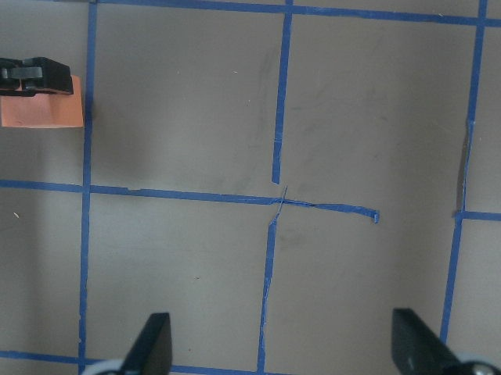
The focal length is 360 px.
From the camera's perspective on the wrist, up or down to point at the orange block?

Up

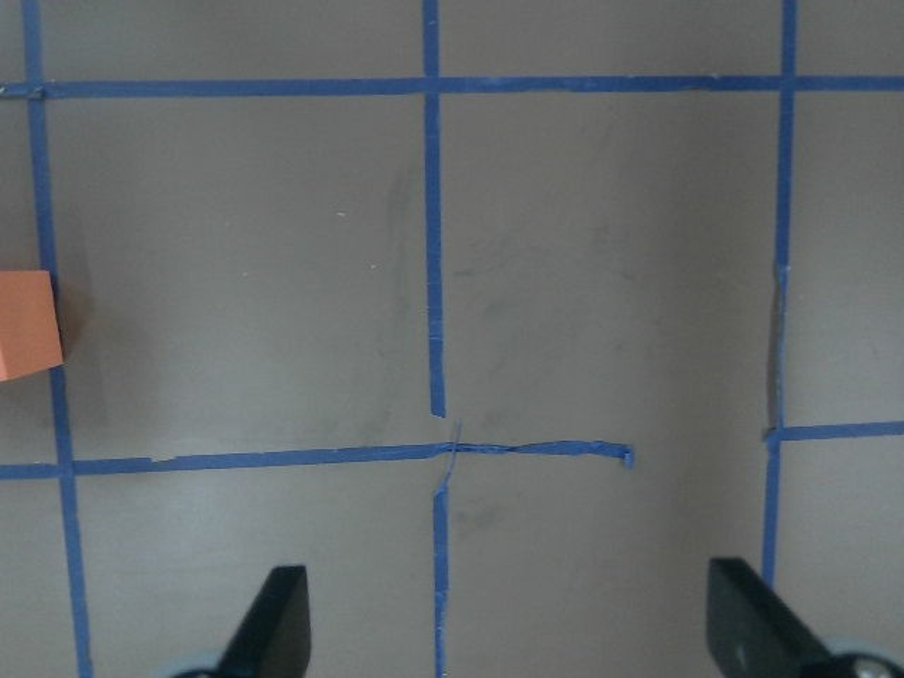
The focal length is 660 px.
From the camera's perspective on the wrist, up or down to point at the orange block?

Up

